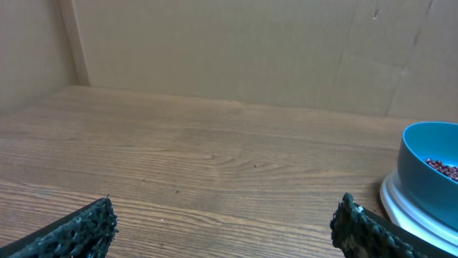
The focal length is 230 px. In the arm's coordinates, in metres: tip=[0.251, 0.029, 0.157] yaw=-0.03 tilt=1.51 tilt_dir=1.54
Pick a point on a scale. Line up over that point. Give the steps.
Scale: at (409, 217)
Spot straight below the gripper: below the picture
Offset right in the picture: about 0.221 m
Offset up in the picture: about 0.118 m
Picture right, in the arm's axes = (cos(yaw), sin(yaw)) = (cos(-0.03), sin(-0.03)) = (1.000, -0.030)
Picture up, in the arm's axes = (-sin(yaw), cos(yaw)) = (0.030, 1.000)
Move = offset right * picture right + offset up * picture up = 0.221 * (1.000, -0.030) + 0.118 * (0.030, 1.000) = (0.225, 0.111) m
Target = tip + move = (0.251, 0.029) + (0.225, 0.111) = (0.476, 0.140) m
Length of the move = sqrt(0.225^2 + 0.111^2) = 0.251 m
Lined up before the move (within 0.02 m)? 0.251 >= 0.02, so no
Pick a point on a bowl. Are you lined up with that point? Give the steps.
Bowl: at (430, 137)
Spot straight below the gripper: below the picture
Offset right in the picture: about 0.293 m
Offset up in the picture: about 0.215 m
Picture right, in the arm's axes = (cos(yaw), sin(yaw)) = (cos(-0.03), sin(-0.03)) = (1.000, -0.030)
Picture up, in the arm's axes = (-sin(yaw), cos(yaw)) = (0.030, 1.000)
Move = offset right * picture right + offset up * picture up = 0.293 * (1.000, -0.030) + 0.215 * (0.030, 1.000) = (0.299, 0.206) m
Target = tip + move = (0.251, 0.029) + (0.299, 0.206) = (0.550, 0.235) m
Length of the move = sqrt(0.299^2 + 0.206^2) = 0.363 m
Lined up (within 0.02 m)? 0.363 >= 0.02, so no
